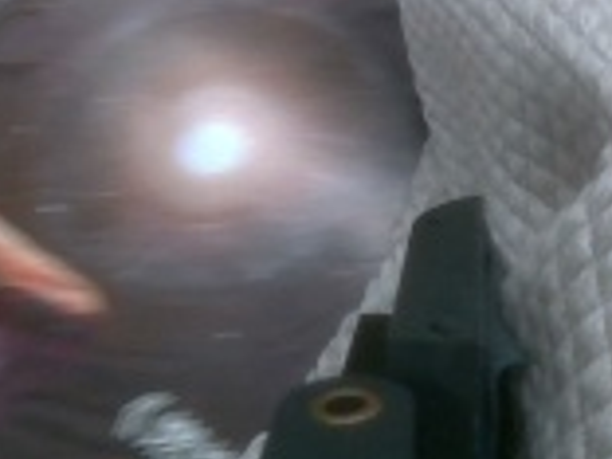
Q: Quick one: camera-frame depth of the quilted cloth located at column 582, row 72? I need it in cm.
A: Around 7.9cm.
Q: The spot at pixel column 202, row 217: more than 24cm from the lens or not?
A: No.
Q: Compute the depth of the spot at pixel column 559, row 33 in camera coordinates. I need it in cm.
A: It's about 8.0cm away.
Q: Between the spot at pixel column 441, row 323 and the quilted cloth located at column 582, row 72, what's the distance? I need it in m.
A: I get 0.029m.
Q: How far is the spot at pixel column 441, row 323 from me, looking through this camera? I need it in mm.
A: Somewhere near 71mm.
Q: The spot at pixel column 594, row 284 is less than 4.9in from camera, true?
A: Yes.
